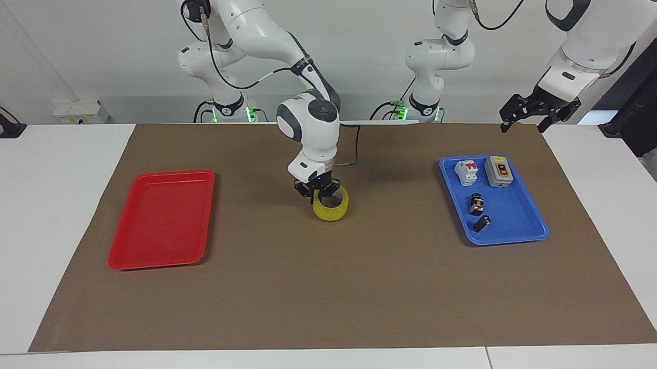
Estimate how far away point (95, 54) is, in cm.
162.2
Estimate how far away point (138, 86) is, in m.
1.78
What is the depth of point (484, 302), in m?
0.86
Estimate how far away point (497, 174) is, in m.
1.05
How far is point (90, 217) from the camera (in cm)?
97.9
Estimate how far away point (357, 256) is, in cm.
92.5
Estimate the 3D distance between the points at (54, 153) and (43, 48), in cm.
83.9
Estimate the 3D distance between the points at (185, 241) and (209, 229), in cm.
7.6
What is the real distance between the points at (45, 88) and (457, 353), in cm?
233.8
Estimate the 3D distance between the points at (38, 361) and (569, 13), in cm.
134.6
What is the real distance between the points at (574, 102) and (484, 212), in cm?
42.9
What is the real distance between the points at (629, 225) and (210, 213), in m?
1.34
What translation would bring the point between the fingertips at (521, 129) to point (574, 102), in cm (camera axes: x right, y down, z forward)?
6.0, -4.2, -8.6
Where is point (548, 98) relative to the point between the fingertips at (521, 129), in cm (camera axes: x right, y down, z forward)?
-2.2, -4.1, -12.5
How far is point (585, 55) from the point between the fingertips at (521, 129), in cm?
23.3
